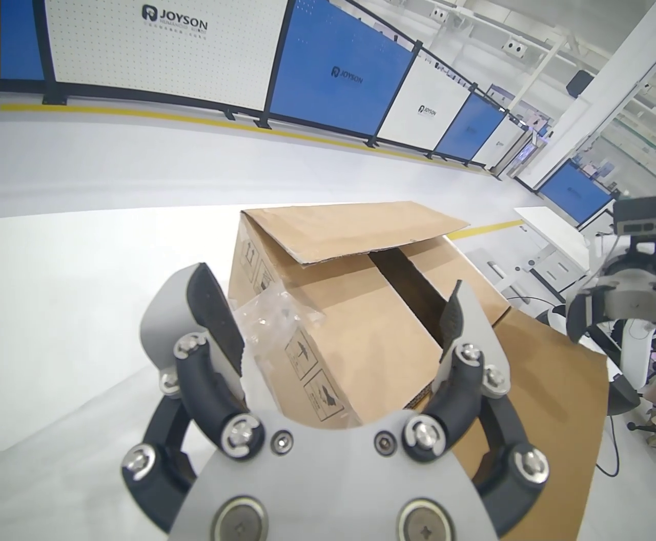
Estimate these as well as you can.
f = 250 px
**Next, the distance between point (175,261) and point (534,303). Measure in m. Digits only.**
2.782

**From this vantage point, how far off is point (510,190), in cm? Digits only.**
506.1

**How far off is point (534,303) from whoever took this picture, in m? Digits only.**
2.176

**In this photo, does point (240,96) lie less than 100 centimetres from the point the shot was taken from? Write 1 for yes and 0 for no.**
0

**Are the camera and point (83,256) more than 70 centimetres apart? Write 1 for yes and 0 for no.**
0

